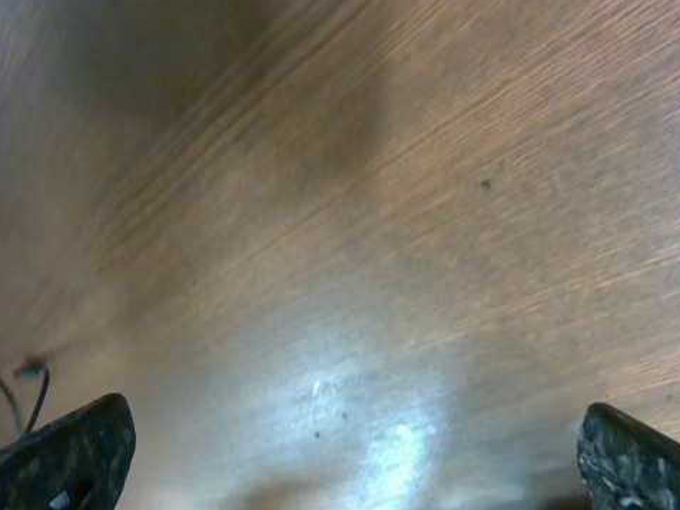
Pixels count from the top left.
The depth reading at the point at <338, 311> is 31.4 centimetres.
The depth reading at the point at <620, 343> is 22.9 centimetres.
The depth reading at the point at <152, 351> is 44.4 centimetres.
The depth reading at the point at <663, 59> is 18.1 centimetres.
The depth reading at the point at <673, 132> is 18.8 centimetres.
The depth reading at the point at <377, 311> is 29.8 centimetres.
